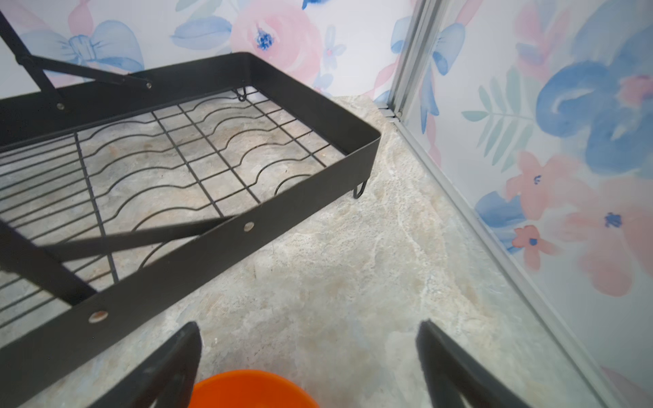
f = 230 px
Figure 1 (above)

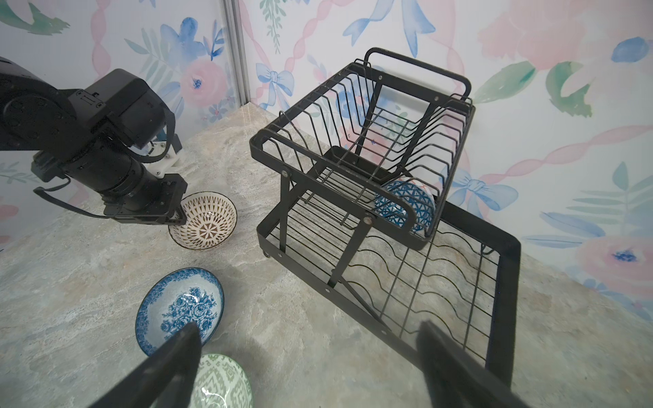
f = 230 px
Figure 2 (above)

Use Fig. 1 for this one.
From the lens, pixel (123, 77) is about 286 mm away.
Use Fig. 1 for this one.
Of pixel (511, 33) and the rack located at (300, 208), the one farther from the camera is pixel (511, 33).
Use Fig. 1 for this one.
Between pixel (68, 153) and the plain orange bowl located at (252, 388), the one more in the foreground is the plain orange bowl located at (252, 388).
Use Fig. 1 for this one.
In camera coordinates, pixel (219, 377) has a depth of 117 mm.
